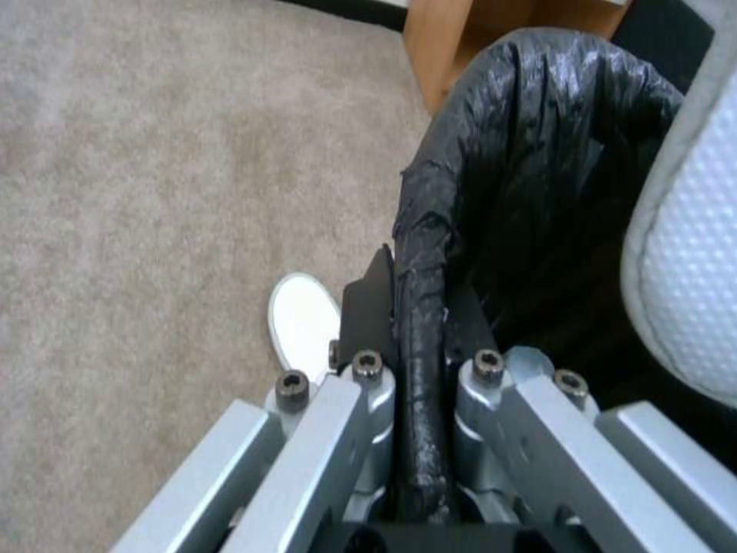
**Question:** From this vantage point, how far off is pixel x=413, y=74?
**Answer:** 101.7 cm

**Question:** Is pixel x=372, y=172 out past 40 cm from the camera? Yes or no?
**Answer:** Yes

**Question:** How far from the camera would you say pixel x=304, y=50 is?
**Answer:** 93.2 cm

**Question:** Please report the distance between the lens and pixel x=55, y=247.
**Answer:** 52.8 cm

